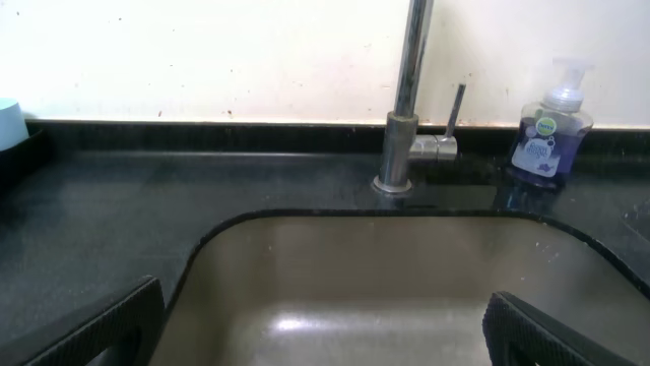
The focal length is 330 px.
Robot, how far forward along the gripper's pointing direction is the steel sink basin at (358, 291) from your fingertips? 26 centimetres
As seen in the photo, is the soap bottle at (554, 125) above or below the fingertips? above
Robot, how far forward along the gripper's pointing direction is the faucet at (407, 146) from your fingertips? 30 centimetres
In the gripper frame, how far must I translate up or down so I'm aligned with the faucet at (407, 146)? down 7 centimetres
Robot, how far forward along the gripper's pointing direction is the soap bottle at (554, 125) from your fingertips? 33 centimetres
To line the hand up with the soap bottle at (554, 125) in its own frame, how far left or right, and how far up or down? right 28 centimetres and down 5 centimetres
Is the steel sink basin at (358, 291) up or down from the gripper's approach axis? down
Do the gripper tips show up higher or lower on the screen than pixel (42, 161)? lower
